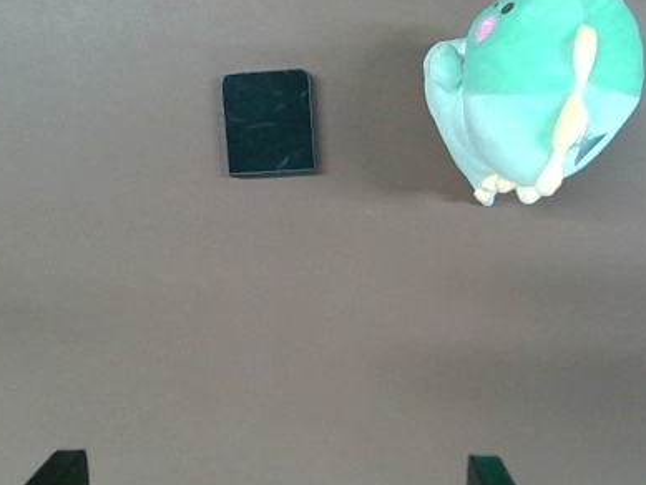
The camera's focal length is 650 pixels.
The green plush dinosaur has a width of 11 cm.
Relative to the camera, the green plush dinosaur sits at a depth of 35 cm.
